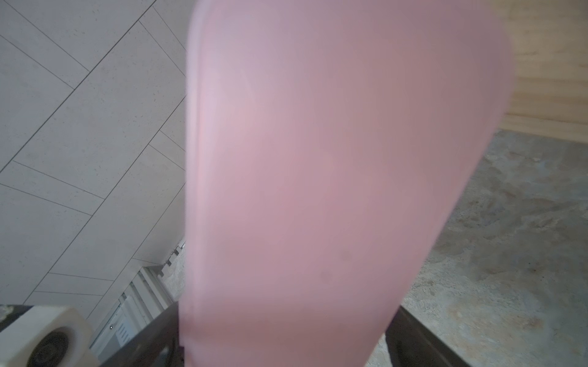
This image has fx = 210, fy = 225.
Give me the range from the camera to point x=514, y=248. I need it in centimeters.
The estimated depth of point x=514, y=248 from the camera is 27.7 cm.

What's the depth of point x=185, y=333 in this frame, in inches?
The camera sees point x=185, y=333 at a depth of 3.4 in.

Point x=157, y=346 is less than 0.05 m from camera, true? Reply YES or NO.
NO

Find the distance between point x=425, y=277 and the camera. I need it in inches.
Measured from the camera, point x=425, y=277 is 11.9 in away.

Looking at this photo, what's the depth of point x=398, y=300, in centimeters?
Point x=398, y=300 lies at roughly 8.3 cm from the camera.

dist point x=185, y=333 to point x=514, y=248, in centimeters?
Point x=514, y=248 lies at a distance from point x=185, y=333 of about 39.9 cm.

